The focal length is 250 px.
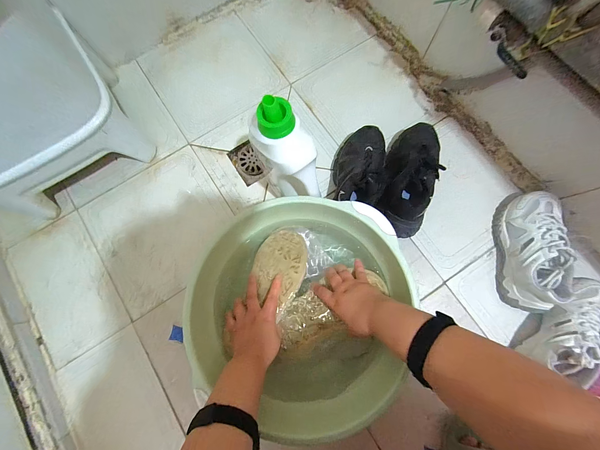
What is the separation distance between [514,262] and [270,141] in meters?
0.526

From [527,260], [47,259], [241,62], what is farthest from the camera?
[241,62]

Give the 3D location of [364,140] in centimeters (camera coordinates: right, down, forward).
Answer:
(13.8, -17.9, 53.7)

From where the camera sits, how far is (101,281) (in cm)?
56.0

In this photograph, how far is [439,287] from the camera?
21.45 inches

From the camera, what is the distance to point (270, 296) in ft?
1.496

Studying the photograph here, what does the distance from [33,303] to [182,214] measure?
361 millimetres

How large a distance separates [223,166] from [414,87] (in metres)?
0.523

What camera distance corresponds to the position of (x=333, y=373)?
451mm

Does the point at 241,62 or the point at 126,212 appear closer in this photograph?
the point at 126,212

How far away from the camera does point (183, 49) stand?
2.256ft

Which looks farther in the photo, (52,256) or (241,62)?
(241,62)

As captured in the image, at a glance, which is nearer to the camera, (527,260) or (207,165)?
(527,260)

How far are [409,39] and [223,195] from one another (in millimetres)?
615

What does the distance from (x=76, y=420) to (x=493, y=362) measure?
70.6 centimetres

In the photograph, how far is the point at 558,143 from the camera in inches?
19.43

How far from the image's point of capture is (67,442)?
473 millimetres

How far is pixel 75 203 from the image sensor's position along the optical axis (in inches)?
23.53

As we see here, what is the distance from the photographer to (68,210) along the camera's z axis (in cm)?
59.6

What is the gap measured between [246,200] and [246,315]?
0.267 meters

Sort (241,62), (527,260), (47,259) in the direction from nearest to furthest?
(527,260) → (47,259) → (241,62)

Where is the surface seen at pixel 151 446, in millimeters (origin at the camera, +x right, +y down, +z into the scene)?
(-283, 424, 486)

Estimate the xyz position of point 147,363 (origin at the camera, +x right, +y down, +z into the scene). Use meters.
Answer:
(-0.315, 0.286, 0.525)
